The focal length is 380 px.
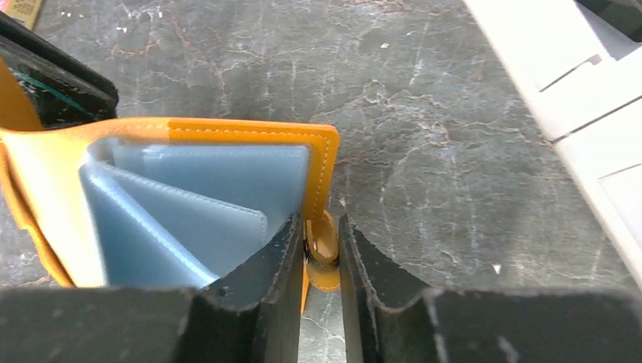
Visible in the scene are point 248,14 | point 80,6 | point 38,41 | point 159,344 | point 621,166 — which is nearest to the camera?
point 159,344

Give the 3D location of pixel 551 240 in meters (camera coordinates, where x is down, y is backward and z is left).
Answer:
(0.023, -0.147, -0.090)

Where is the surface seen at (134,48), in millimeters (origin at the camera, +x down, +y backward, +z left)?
(-85, -243, 119)

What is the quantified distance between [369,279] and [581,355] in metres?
0.054

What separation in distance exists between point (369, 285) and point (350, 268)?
14mm

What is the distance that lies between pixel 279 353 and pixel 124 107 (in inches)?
8.87

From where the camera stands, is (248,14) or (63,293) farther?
(248,14)

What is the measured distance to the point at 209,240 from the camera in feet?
0.386

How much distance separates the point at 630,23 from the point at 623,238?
7.9 centimetres

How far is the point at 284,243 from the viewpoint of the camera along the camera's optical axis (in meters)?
0.109

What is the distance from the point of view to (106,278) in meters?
0.117

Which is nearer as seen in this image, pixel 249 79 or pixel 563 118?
pixel 563 118

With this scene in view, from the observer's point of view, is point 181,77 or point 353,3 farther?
point 181,77

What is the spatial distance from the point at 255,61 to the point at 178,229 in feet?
0.395

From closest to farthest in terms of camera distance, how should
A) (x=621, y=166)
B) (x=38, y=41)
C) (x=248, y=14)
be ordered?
(x=621, y=166)
(x=38, y=41)
(x=248, y=14)

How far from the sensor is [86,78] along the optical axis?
18.4cm

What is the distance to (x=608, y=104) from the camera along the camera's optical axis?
0.104 metres

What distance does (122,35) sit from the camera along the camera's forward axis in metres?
0.247

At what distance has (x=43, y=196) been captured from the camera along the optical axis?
0.371ft

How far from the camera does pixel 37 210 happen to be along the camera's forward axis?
0.387 ft

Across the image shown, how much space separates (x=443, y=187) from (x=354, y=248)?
0.075 m

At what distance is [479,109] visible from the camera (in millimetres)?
159

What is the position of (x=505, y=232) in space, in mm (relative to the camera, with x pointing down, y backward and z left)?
(21, -153, -75)
